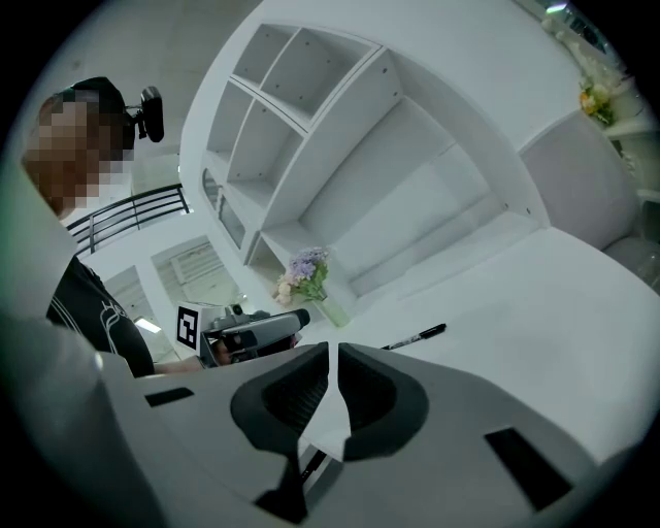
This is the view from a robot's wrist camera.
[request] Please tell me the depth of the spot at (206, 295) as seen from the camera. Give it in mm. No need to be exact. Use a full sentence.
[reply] The spot at (206, 295) lies at roughly 2940 mm from the camera.
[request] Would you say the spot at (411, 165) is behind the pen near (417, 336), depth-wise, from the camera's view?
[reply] yes
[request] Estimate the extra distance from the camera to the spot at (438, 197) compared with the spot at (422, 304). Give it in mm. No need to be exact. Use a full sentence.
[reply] From the camera, the spot at (438, 197) is more distant than the spot at (422, 304) by 108 mm.
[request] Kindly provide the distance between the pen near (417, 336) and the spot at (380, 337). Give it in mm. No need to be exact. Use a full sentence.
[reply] The vector from the pen near (417, 336) to the spot at (380, 337) has a length of 112 mm.
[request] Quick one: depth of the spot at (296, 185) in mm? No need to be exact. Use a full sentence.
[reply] The camera is separated from the spot at (296, 185) by 521 mm.
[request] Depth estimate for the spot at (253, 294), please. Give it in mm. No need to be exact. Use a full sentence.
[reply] The camera is separated from the spot at (253, 294) by 1557 mm.
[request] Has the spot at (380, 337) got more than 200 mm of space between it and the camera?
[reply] yes
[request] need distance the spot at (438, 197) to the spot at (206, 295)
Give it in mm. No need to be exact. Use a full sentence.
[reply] Between the spot at (438, 197) and the spot at (206, 295), the distance is 4200 mm.
